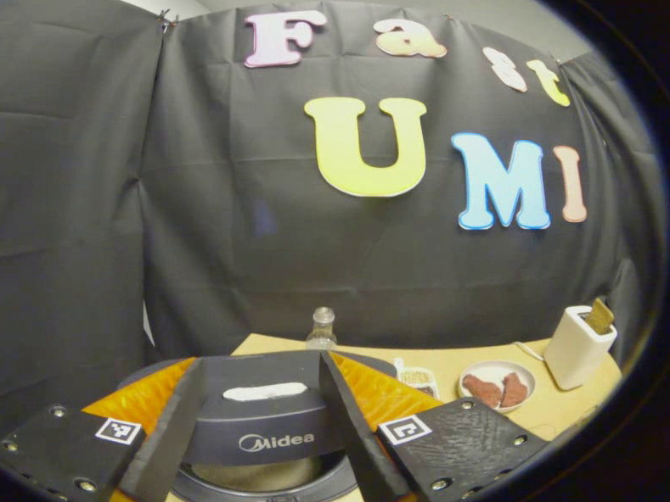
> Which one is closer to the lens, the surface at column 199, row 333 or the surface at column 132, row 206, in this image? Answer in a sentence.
When the surface at column 199, row 333 and the surface at column 132, row 206 are compared by distance to the camera, the closer is the surface at column 132, row 206.
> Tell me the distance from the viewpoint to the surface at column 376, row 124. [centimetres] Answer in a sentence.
The estimated depth of the surface at column 376, row 124 from the camera is 70.2 cm.
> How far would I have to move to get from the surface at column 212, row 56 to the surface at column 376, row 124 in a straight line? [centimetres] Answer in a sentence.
The surface at column 212, row 56 and the surface at column 376, row 124 sit about 65.5 cm from each other.
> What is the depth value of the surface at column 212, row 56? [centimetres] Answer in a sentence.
The depth of the surface at column 212, row 56 is 65.8 cm.
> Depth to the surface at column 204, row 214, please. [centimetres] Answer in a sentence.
From the lens, the surface at column 204, row 214 is about 71.8 cm away.
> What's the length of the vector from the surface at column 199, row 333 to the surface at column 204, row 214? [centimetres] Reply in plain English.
Straight-line distance, the surface at column 199, row 333 to the surface at column 204, row 214: 48.0 cm.
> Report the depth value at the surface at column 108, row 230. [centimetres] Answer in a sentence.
The camera depth at the surface at column 108, row 230 is 57.9 cm.
